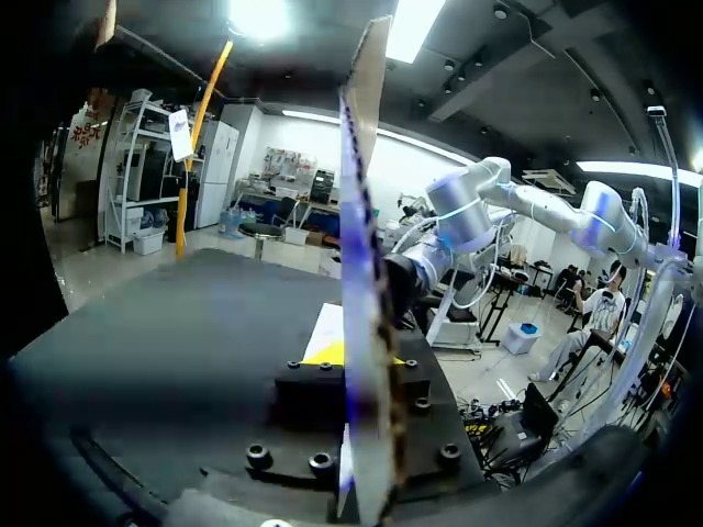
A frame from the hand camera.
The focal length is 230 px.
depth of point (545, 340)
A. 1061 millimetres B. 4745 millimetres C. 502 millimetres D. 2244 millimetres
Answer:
D
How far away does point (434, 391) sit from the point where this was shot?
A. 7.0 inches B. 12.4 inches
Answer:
B
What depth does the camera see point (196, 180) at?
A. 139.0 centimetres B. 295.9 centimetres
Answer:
B
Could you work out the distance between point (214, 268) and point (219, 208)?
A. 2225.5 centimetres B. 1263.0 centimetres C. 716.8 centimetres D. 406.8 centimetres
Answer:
D
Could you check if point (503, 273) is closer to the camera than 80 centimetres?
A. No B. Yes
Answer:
A
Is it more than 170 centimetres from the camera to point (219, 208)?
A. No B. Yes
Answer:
B
